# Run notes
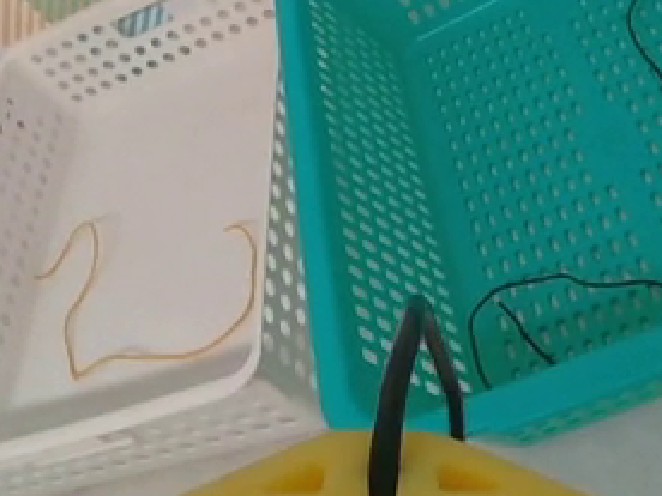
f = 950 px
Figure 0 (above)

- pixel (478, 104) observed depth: 538 mm
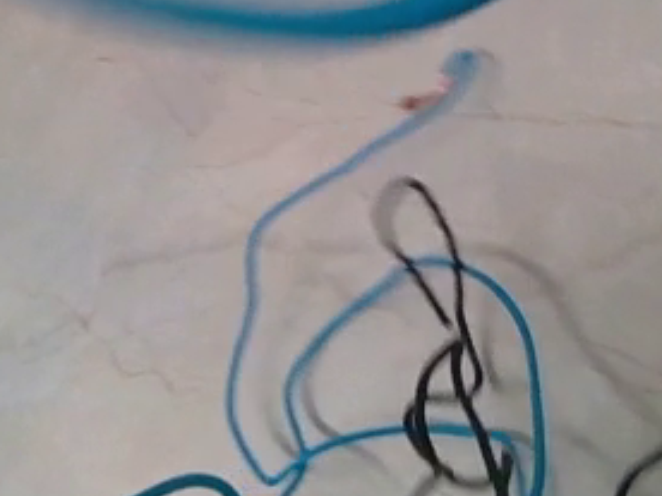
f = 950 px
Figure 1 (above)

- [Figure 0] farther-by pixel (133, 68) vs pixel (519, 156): 201 mm
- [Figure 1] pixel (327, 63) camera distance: 272 mm
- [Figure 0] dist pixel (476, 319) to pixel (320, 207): 105 mm
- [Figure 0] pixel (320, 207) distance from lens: 414 mm
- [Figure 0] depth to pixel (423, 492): 80 mm
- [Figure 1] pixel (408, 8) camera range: 258 mm
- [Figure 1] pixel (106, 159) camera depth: 329 mm
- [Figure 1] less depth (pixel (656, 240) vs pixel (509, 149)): pixel (656, 240)
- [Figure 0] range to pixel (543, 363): 438 mm
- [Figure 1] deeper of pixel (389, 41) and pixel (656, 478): pixel (389, 41)
